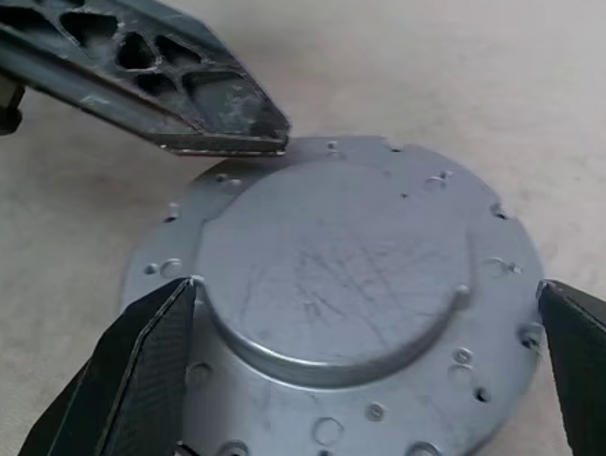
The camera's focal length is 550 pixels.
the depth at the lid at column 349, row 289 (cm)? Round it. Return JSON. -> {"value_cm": 10}
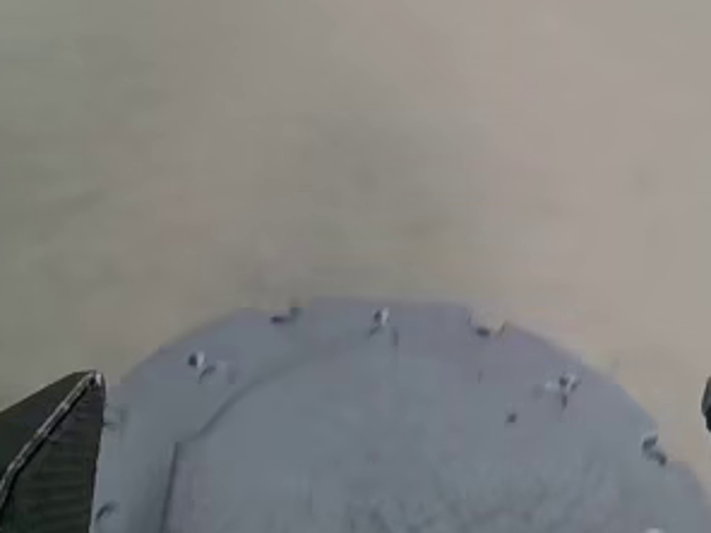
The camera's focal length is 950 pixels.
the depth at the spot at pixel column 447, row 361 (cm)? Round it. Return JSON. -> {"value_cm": 14}
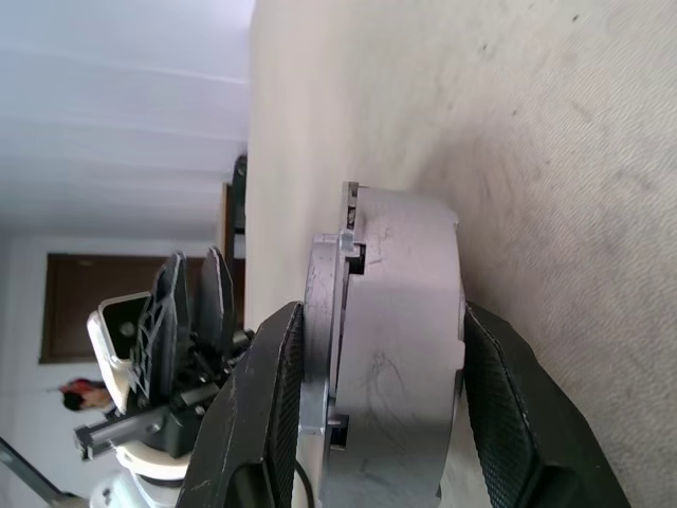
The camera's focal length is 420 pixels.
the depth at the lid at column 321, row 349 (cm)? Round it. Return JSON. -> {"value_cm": 9}
